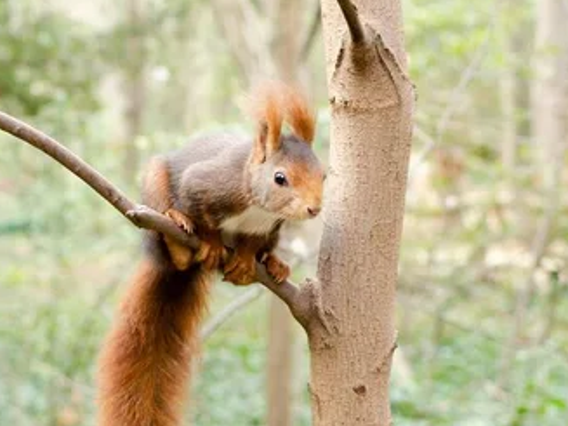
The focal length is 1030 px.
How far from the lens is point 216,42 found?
1320cm

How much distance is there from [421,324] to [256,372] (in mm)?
1721

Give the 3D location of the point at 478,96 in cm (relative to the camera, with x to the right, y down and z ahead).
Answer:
(242, -145, 1271)

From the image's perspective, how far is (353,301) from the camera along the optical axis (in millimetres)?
1288

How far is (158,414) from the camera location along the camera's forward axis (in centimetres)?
166

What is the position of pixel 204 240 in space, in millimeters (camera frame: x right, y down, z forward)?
(-142, 50, 1835)

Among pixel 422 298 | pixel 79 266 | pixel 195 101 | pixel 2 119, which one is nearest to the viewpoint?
pixel 2 119

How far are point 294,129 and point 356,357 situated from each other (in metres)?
0.56

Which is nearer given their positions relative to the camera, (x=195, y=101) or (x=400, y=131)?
(x=400, y=131)

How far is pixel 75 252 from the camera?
760 cm

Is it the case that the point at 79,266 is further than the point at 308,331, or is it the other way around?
the point at 79,266

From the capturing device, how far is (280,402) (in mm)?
5400

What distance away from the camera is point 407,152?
131 centimetres

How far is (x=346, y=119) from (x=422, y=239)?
6.52 metres

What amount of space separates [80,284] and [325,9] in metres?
8.61

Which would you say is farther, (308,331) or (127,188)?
(127,188)

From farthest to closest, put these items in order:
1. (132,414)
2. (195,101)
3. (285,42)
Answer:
(195,101) > (285,42) > (132,414)

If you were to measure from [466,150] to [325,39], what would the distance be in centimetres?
509

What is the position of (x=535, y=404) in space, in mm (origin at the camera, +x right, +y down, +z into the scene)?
(1339, 1016, 5380)

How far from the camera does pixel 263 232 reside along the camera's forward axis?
6.23 ft

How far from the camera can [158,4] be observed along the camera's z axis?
8521 mm

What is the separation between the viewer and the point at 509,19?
6133 mm

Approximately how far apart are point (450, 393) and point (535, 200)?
99.8 inches
